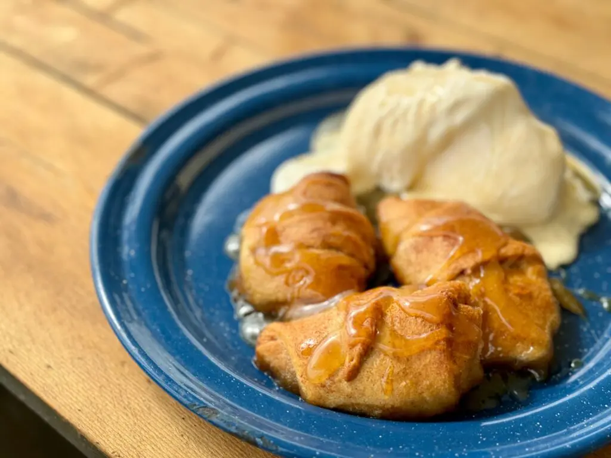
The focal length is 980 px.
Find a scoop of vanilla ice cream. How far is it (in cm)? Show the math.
Pixel: (454, 152)
Endpoints: (325, 120), (591, 196)
Size in the image = √((591 − 325)² + (196 − 120)²) = 277 px
Real size ≈ 11.8 cm
Distance = focal length × real size / size in the image = 980 × 11.8 / 277 = 41.7 cm
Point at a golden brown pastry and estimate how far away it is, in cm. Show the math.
Pixel: (382, 351)
Endpoints: (257, 364), (481, 342)
Size in the image = √((481 − 257)² + (364 − 342)²) = 225 px
Real size ≈ 7.7 cm
Distance = focal length × real size / size in the image = 980 × 7.7 / 225 = 33.5 cm
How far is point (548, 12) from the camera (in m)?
0.544
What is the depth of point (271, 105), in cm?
46.3
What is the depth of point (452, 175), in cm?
41.9
